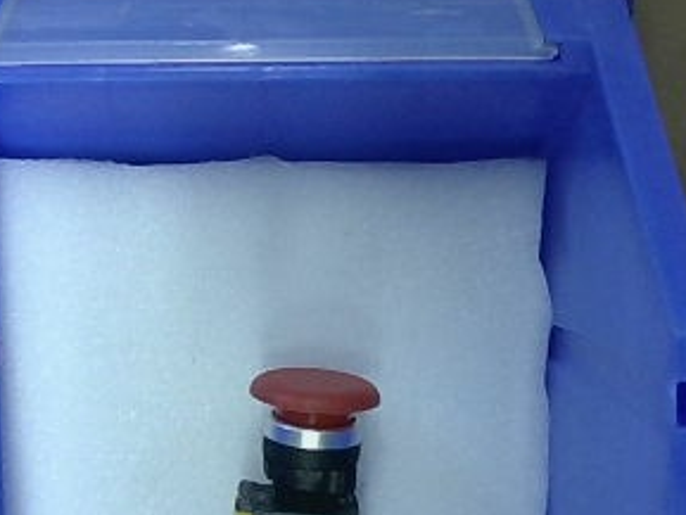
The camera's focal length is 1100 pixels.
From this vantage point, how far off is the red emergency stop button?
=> 31.0 cm
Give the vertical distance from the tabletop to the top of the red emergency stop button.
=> 6.6 cm
